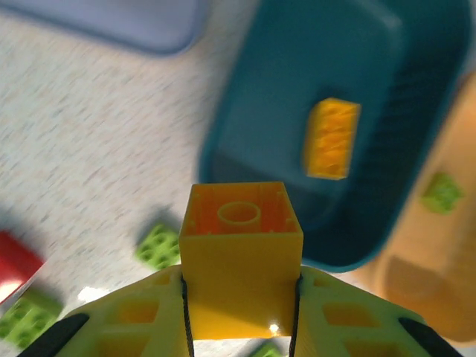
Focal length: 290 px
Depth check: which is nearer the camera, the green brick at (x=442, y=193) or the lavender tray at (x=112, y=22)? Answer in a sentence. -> Between the green brick at (x=442, y=193) and the lavender tray at (x=112, y=22), the one more in the foreground is the lavender tray.
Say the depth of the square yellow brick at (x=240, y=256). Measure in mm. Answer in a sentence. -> The distance from the camera to the square yellow brick at (x=240, y=256) is 75mm.
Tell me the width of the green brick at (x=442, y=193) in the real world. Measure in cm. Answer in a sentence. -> The span of the green brick at (x=442, y=193) from edge to edge is 3cm.
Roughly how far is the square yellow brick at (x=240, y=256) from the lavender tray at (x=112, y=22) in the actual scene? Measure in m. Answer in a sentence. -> distance from the square yellow brick at (x=240, y=256) to the lavender tray at (x=112, y=22) is roughly 0.21m
